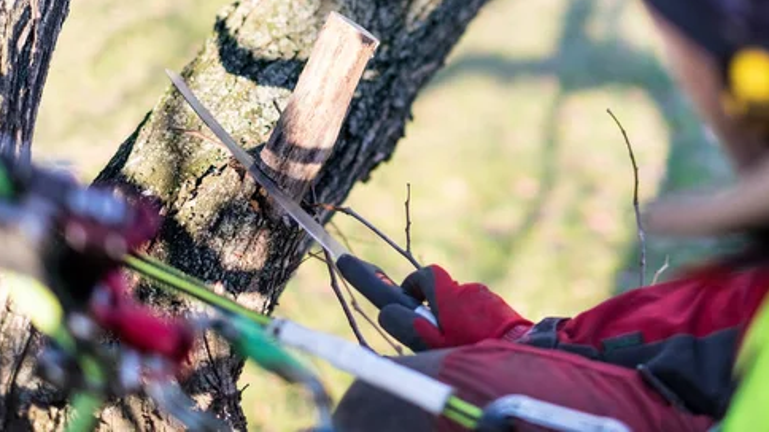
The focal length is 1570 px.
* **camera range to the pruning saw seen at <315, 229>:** 189 cm.
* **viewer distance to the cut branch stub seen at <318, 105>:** 190 cm.
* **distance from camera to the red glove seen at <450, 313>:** 176 cm.
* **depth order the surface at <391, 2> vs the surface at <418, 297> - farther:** The surface at <391, 2>.
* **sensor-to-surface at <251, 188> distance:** 199 cm.
